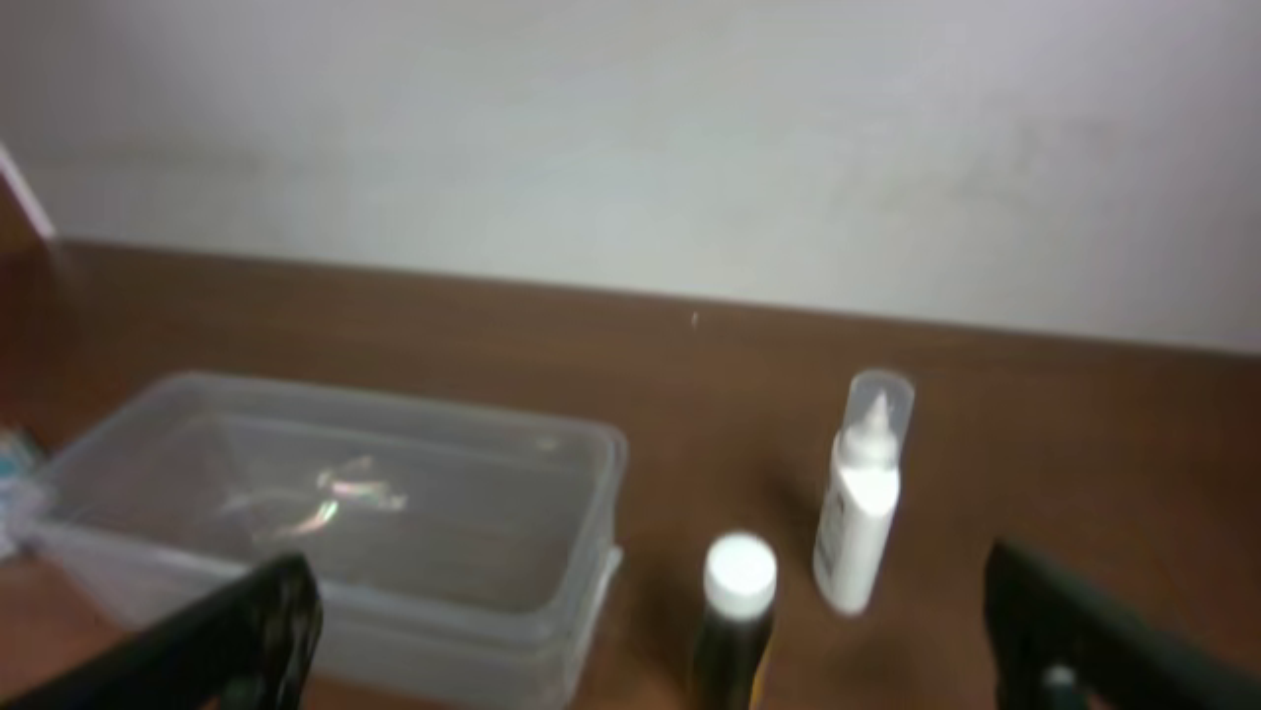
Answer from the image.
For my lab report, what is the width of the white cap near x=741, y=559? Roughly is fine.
Around 3 centimeters across.

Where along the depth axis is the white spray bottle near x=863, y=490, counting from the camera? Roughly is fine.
32 centimeters, roughly.

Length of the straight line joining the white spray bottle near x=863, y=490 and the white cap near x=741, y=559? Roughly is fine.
About 9 centimeters.

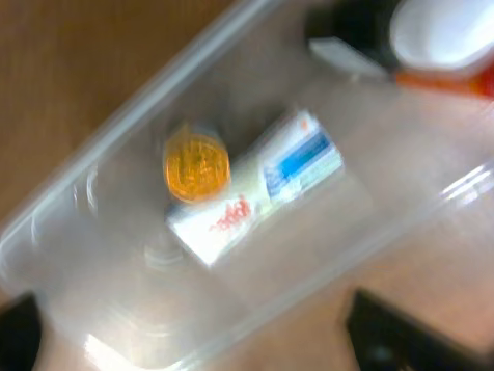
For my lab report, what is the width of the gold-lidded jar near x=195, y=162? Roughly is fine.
Around 4 centimeters across.

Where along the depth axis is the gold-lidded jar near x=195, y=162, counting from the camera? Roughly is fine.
20 centimeters, roughly.

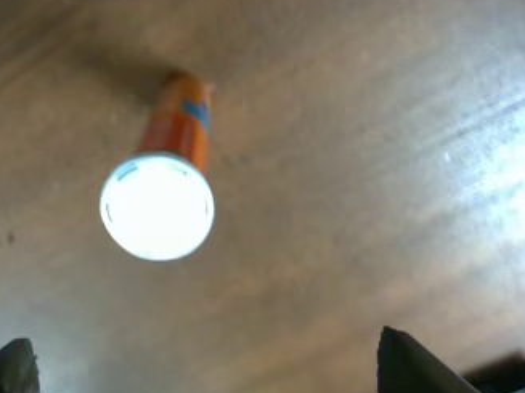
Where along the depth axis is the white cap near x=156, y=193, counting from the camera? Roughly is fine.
16 centimeters, roughly.

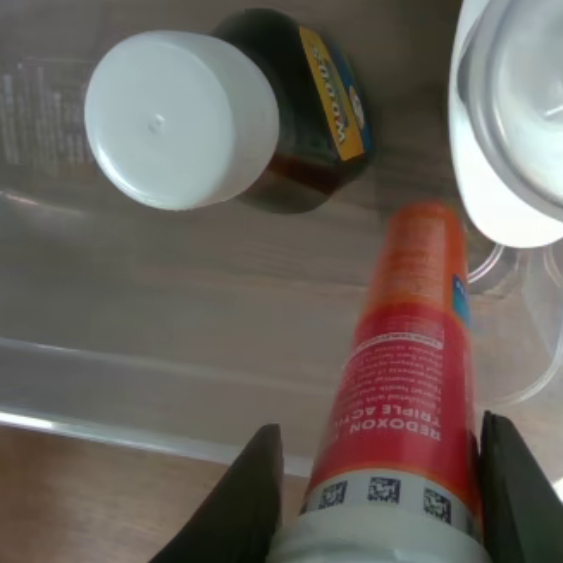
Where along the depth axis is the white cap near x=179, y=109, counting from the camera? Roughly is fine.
9 centimeters, roughly.

